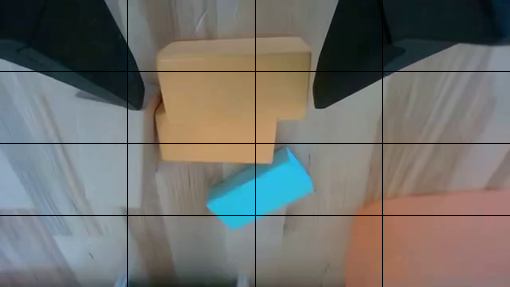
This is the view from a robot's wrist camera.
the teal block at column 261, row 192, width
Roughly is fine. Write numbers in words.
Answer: Three centimetres.
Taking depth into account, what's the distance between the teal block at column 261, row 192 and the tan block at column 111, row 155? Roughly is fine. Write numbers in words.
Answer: Eight centimetres.
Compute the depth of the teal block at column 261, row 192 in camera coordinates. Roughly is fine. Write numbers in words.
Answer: Sixteen centimetres.
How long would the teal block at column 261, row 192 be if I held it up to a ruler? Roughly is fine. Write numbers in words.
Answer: Six centimetres.
